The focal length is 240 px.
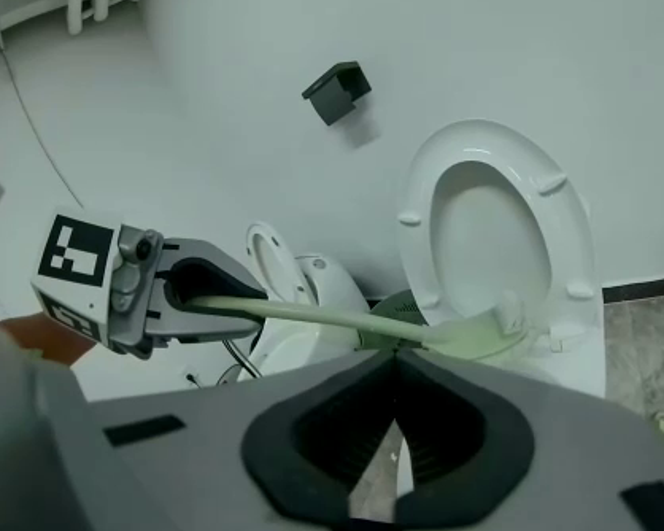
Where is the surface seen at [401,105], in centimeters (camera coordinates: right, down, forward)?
(18.5, -47.8, 60.2)

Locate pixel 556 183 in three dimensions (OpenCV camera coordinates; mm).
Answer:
(307, -110, 225)

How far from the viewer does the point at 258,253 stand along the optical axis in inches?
41.58

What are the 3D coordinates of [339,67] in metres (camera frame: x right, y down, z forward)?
(-0.011, -0.536, 0.540)

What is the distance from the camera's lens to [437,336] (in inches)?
8.23

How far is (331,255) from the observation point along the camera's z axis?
128.9 cm

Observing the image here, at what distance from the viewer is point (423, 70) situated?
49.7 cm

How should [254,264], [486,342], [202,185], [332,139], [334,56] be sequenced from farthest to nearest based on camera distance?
1. [202,185]
2. [254,264]
3. [332,139]
4. [334,56]
5. [486,342]

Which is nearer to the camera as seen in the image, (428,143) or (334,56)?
(428,143)

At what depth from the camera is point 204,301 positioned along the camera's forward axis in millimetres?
241

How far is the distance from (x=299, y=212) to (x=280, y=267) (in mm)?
372

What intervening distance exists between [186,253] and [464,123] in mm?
400

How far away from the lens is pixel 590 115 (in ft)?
0.961

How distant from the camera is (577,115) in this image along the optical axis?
1.039 ft

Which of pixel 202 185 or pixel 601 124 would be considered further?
pixel 202 185

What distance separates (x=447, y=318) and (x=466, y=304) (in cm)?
6.2

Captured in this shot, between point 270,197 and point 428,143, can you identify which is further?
point 270,197

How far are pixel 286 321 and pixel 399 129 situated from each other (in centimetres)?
91.9

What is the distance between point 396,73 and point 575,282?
2.276 feet

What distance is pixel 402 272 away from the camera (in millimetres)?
1071

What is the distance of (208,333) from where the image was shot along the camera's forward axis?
0.206 m

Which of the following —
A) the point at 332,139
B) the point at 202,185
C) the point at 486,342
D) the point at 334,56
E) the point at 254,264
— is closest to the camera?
the point at 486,342

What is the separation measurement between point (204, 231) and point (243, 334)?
4.658ft
